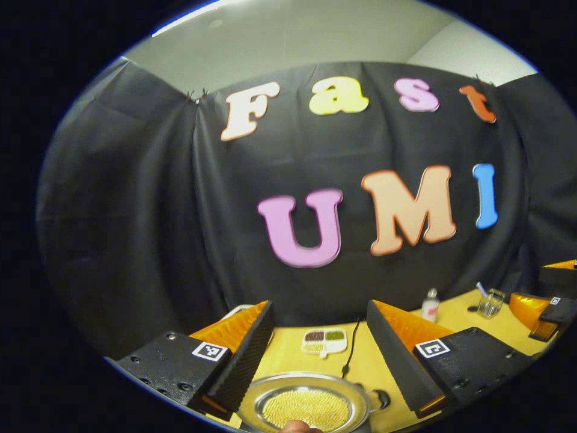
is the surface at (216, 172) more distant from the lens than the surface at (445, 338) Yes.
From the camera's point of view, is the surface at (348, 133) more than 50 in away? No.
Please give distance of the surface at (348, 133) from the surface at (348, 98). Around 7.9 in.
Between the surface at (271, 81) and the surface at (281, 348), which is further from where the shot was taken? The surface at (271, 81).
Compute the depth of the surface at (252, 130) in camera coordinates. Around 28.0 in.
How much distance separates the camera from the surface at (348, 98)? Around 23.9 in.
